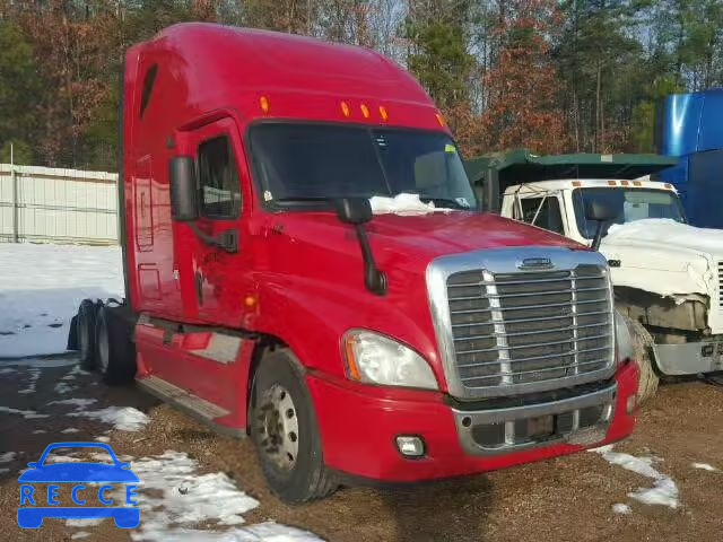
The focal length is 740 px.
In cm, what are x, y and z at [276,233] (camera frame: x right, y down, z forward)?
(-54, -24, 472)

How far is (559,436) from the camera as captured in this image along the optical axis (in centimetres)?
421

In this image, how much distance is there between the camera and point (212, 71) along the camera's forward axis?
224 inches

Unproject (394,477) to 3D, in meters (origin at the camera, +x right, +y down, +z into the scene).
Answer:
(0.18, 1.09, 3.91)

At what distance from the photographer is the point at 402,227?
179 inches

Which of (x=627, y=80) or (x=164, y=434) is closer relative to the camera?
(x=164, y=434)

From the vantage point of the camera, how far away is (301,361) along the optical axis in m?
4.34

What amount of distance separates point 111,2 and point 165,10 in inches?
172

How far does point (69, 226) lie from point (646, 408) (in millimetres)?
22474

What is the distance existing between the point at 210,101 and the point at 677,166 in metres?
7.37

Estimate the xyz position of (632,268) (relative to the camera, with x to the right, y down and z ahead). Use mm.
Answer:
(2552, -27, 6980)

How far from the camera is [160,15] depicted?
30.7m

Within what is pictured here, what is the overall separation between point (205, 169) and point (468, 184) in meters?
2.04

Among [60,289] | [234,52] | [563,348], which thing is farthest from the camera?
[60,289]

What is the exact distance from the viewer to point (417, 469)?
3.91 metres

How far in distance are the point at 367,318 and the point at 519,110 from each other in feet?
81.4

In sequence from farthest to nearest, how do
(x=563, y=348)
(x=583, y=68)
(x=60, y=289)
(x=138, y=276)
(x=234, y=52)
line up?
(x=583, y=68) > (x=60, y=289) > (x=138, y=276) > (x=234, y=52) > (x=563, y=348)

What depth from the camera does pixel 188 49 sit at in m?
6.09

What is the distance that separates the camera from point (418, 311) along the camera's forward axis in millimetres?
3932

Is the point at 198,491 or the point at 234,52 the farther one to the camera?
the point at 234,52

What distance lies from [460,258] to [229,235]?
182 cm

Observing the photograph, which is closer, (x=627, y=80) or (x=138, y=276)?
(x=138, y=276)

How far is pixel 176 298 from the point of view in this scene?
6.27 meters
